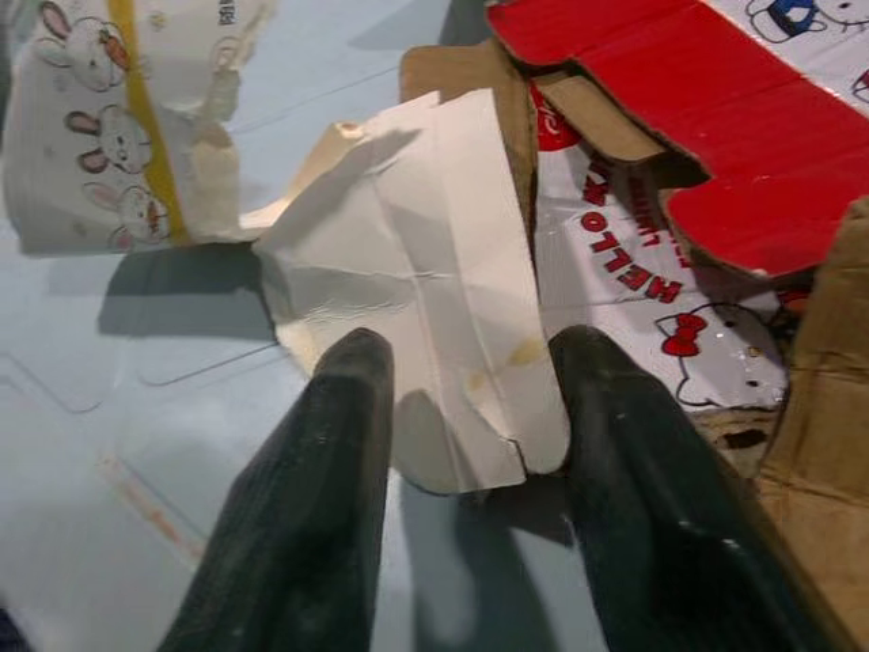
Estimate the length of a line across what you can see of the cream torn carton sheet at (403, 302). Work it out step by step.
Real size: about 8.5 cm
Edge pixels: (363, 126), (447, 492)
Apparent size = sqrt((447 - 363)^2 + (492 - 126)^2) = 376 px
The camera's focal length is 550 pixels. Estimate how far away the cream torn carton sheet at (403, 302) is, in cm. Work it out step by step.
Depth = focal length * real size / apparent size = 550 * 8.5 / 376 = 12.4 cm
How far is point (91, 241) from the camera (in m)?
0.141
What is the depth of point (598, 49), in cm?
14.2
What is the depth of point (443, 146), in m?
0.117
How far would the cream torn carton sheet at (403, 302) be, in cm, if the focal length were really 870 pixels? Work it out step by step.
Depth = focal length * real size / apparent size = 870 * 8.5 / 376 = 19.7 cm
